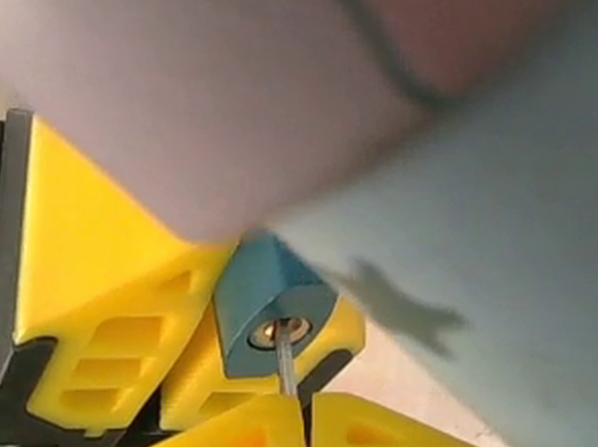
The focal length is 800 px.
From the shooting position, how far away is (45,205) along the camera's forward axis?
0.373ft

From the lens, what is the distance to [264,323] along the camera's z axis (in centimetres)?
11.3

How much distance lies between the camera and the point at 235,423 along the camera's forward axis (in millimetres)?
85

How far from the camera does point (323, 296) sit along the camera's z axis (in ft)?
0.35

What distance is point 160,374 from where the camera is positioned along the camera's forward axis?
12.9 cm
